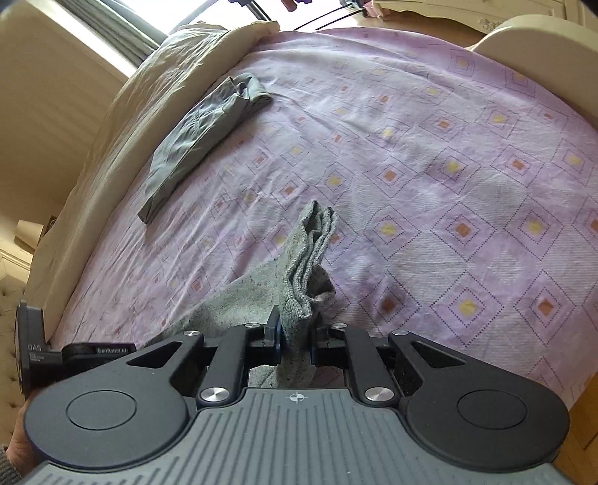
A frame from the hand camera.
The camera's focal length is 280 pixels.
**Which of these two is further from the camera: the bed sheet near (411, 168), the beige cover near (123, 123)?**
the beige cover

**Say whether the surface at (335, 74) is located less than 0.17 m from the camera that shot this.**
no

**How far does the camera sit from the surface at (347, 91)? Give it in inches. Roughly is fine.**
roughly 13 in

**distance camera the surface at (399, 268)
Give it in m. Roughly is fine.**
roughly 0.20 m

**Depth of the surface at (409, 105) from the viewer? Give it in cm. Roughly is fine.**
roughly 26 cm

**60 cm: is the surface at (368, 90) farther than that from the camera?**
no

